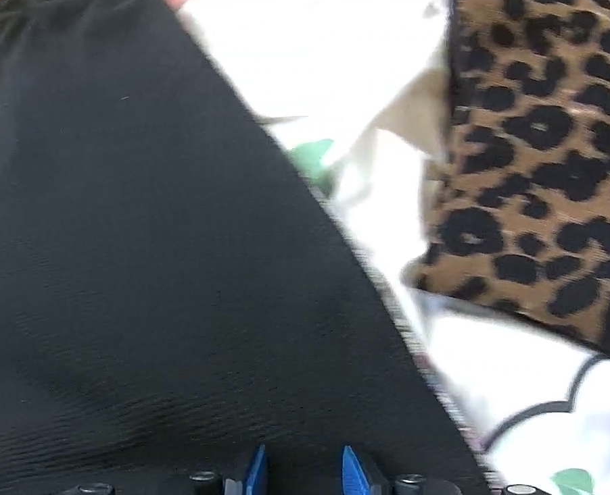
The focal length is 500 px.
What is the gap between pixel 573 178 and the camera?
7.34 inches

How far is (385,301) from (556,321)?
0.200 feet

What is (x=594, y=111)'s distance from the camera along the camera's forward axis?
0.604 ft

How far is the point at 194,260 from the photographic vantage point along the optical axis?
189mm

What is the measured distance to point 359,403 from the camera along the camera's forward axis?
0.142 m

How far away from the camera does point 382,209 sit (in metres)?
0.204

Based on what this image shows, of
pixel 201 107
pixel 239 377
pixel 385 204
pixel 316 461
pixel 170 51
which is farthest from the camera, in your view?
pixel 170 51

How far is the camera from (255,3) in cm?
33.6

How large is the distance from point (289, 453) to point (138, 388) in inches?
2.32

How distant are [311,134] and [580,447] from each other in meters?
0.180

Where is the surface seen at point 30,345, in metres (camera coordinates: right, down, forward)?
(-0.110, 0.035, 0.179)

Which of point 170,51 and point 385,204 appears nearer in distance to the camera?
point 385,204

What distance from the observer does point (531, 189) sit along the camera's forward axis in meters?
0.192

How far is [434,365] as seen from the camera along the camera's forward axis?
16.8cm

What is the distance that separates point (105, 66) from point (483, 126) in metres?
0.220

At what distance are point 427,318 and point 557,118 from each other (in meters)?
0.104

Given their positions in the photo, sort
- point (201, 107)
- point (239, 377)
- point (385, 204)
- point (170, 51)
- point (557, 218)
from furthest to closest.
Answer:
1. point (170, 51)
2. point (201, 107)
3. point (385, 204)
4. point (557, 218)
5. point (239, 377)

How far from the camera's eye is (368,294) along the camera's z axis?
0.170 m

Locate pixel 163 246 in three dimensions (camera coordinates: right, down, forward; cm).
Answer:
(-5.6, -0.2, 19.5)

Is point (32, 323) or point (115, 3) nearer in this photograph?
point (32, 323)

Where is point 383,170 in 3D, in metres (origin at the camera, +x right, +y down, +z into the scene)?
(0.033, -0.033, 0.210)

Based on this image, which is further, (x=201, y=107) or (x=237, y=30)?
(x=237, y=30)

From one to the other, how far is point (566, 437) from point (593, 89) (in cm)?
14.2
